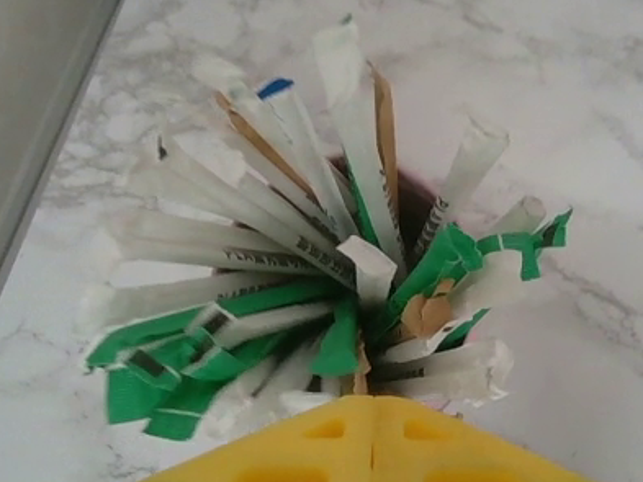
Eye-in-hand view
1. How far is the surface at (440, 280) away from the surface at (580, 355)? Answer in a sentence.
They're about 22.9 centimetres apart.
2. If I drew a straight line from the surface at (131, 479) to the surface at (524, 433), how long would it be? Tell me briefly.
Around 23.2 centimetres, point to point.
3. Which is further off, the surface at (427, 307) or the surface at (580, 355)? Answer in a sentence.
The surface at (580, 355) is the more distant one.
